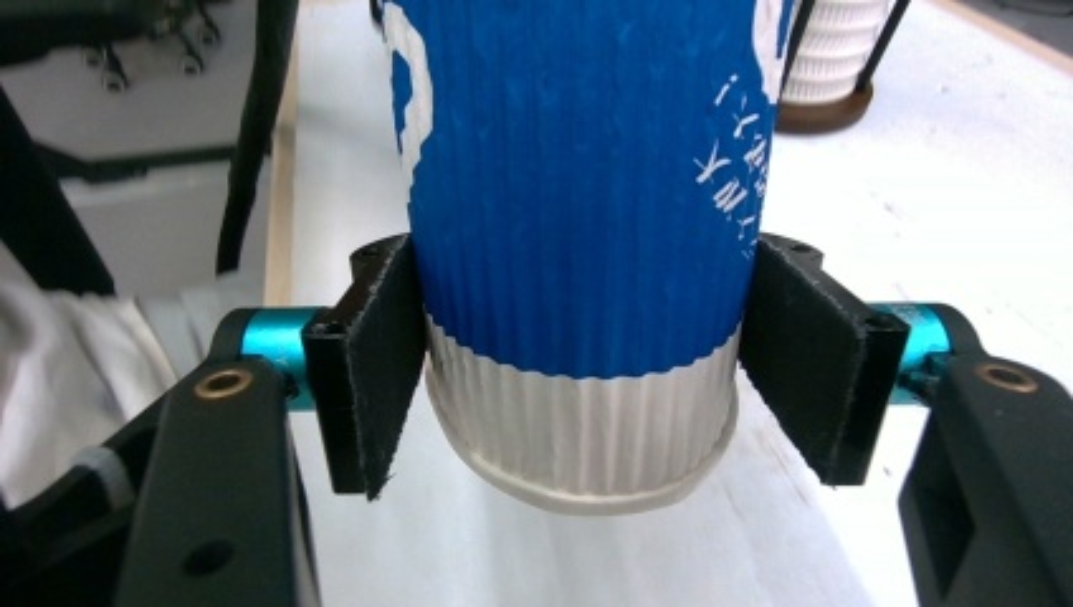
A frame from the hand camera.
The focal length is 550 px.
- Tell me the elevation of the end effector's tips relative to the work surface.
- about 3.6 inches
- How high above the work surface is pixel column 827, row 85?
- about 0.9 inches
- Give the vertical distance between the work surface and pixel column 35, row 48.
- about 1.3 inches
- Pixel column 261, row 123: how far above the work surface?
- about 0.0 inches
